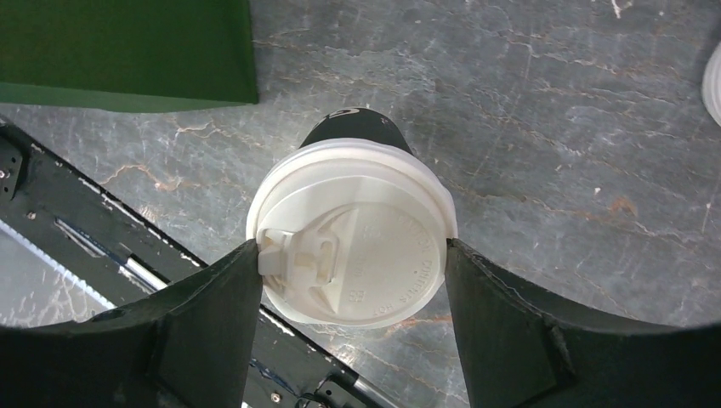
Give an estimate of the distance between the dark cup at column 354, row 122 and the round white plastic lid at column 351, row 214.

3.1 in

